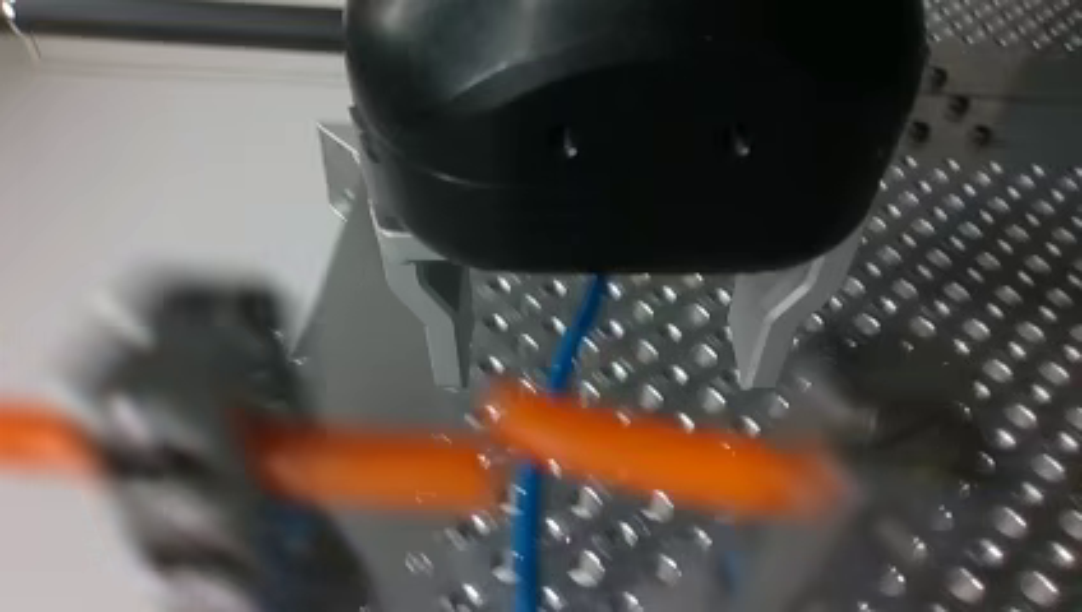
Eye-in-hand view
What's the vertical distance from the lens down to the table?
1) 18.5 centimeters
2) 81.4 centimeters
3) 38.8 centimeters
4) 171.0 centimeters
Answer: 1)
